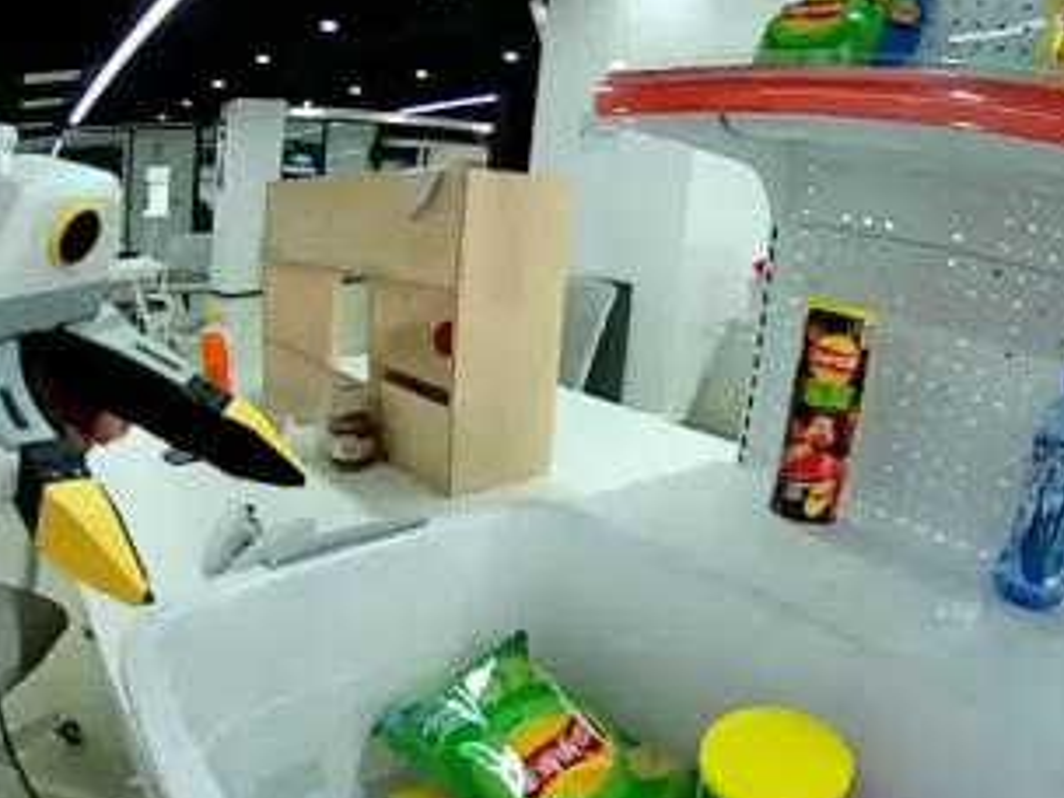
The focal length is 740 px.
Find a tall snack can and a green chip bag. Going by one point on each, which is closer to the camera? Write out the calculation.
Tall snack can: at (824, 407), depth ≈ 64.6 cm
Green chip bag: at (533, 754), depth ≈ 39.9 cm
Compare the depths: 39.9 < 64.6
Closer: green chip bag
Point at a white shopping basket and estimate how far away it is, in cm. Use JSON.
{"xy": [253, 666], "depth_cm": 36.9}
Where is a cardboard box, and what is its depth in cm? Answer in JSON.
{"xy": [428, 316], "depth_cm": 103.9}
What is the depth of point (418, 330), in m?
1.062
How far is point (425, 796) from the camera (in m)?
0.433
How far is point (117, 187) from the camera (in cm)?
22.5
